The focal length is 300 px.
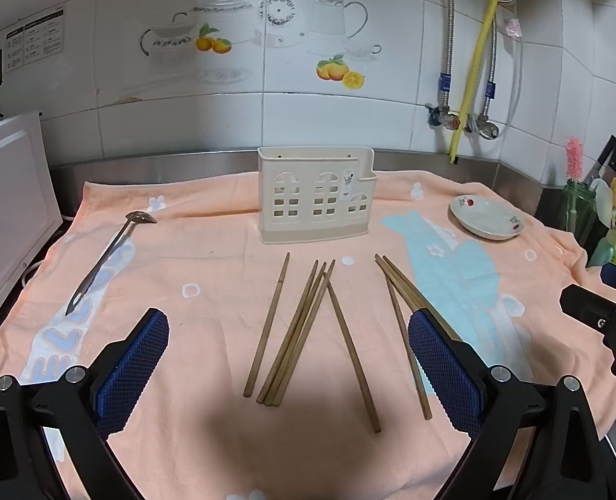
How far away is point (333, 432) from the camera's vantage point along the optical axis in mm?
230

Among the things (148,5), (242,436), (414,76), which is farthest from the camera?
(414,76)

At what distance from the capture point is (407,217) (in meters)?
0.600

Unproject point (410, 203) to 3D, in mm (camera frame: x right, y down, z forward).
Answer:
(234, -103, 638)

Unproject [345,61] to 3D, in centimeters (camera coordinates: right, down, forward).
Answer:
(7.9, -36.1, 48.2)

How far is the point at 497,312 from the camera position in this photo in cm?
36.5

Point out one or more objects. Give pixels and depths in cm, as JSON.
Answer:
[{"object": "cream utensil holder", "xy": [316, 201], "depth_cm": 45.3}, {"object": "metal spoon", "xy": [90, 277], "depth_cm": 34.2}, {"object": "peach towel", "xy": [210, 263], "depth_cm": 41.1}, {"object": "white dish", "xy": [488, 218], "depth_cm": 59.9}]

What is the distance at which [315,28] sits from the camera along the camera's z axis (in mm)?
434

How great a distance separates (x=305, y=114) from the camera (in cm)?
53.0

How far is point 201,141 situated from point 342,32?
13.71 inches

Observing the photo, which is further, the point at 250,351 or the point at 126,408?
the point at 250,351

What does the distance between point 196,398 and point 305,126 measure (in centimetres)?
49.9

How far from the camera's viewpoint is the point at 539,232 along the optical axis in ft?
1.626

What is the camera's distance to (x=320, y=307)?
0.366m

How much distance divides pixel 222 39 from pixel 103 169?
33.8cm

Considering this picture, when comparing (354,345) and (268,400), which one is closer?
(268,400)

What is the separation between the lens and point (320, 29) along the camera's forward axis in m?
0.436

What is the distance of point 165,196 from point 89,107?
249 millimetres
